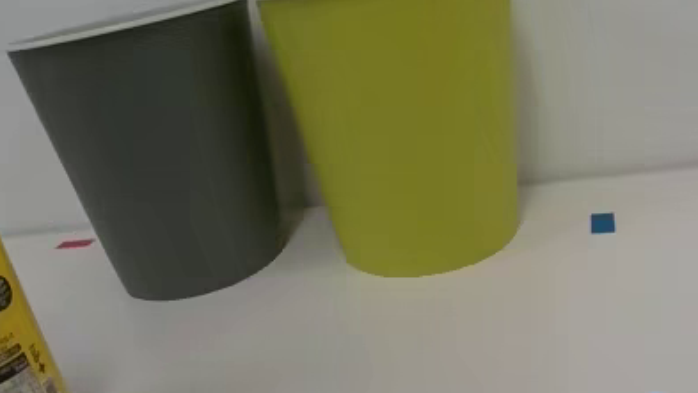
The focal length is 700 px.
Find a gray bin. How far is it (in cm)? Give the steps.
Location: (167, 143)
Endpoints: (69, 176), (265, 133)
Apparent span = √((265 - 69)² + (176 - 133)²) = 201 px
True span ≈ 16.4 cm
Distance = focal length · true span / apparent span = 700 · 16.4 / 201 = 57.1 cm
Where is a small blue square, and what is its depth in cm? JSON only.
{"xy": [597, 223], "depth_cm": 59.0}
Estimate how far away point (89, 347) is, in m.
0.552
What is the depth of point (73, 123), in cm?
52.7
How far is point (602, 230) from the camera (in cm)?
57.8
